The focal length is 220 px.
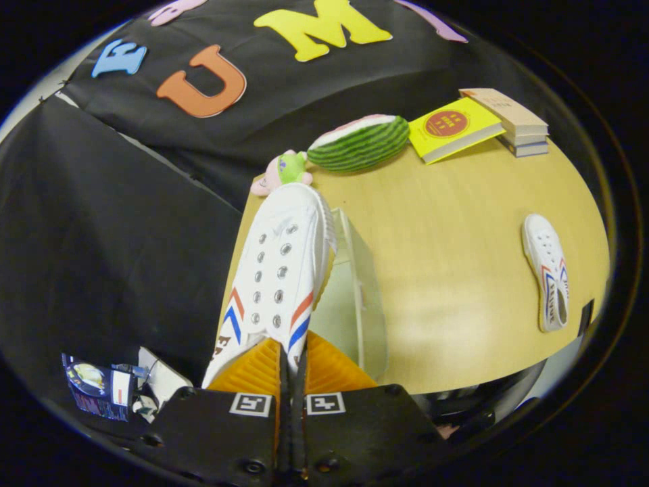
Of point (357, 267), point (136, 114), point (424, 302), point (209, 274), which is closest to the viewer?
point (357, 267)

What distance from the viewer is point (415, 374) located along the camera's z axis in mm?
274

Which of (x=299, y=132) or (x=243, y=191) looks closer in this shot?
(x=299, y=132)

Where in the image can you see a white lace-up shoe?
[276, 270]

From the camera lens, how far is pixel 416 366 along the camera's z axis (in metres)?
0.282

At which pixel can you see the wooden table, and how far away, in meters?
(449,270), 0.352 meters

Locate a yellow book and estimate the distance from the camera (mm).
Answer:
(451,128), 402 mm

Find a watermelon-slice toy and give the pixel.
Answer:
[359,142]

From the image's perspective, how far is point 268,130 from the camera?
2.200ft

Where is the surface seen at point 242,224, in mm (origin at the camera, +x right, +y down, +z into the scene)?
(-290, -77, 734)

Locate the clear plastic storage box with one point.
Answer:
(357,297)

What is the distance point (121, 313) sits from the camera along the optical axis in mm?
533

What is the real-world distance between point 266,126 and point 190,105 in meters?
0.307

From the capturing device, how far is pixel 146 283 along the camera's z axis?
0.651 metres

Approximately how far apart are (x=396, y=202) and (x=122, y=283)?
99.3 cm

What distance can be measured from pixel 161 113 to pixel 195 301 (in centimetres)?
96.4

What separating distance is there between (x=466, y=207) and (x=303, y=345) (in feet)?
1.504

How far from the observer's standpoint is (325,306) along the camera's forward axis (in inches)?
16.50

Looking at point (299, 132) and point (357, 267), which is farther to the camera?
point (299, 132)

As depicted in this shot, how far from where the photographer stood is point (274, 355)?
10.3 cm

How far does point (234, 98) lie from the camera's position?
1.720 feet

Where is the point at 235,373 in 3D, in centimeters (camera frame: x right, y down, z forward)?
(-4.0, 7.3, 8.1)
